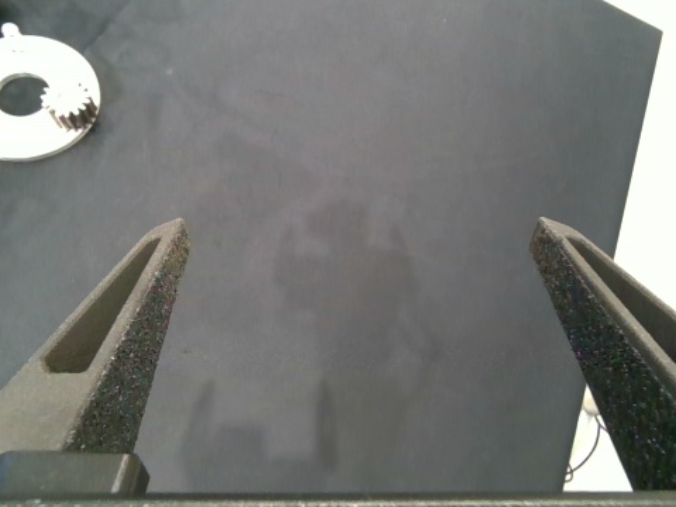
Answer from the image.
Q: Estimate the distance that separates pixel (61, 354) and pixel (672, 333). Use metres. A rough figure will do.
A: About 0.11 m apart.
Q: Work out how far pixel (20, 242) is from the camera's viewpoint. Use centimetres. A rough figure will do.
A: Close to 40 cm.
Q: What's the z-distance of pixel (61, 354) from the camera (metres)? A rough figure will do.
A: I'd estimate 0.08 m.
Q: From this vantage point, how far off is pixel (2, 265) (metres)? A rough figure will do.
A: Somewhere near 0.39 m.
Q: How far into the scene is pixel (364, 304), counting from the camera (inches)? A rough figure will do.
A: The depth is 18 in.
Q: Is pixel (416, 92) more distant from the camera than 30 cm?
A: yes
